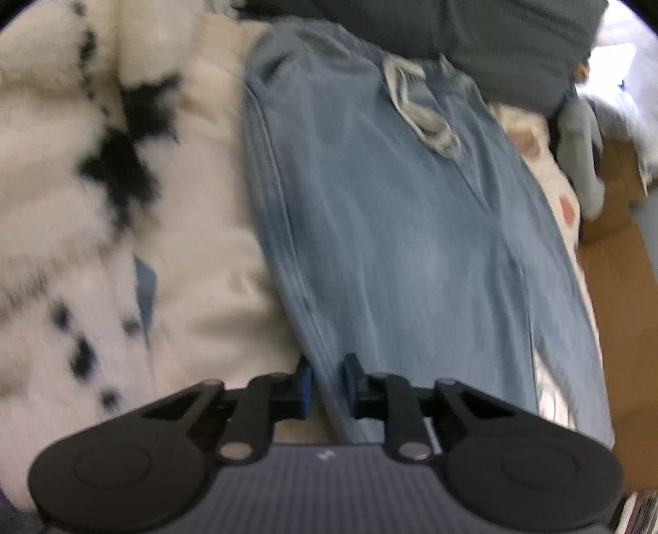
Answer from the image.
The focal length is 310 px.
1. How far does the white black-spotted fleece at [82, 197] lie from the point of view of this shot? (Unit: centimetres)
~8.0 cm
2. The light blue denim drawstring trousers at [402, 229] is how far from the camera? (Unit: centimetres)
~20.0 cm
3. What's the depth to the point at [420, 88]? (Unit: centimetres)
~28.2 cm
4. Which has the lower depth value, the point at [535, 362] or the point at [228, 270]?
The point at [228, 270]
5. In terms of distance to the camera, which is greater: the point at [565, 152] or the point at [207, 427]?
The point at [565, 152]
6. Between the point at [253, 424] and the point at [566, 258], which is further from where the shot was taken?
The point at [566, 258]
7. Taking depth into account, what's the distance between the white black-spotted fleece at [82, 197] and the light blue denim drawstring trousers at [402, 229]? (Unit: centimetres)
~18.5 cm
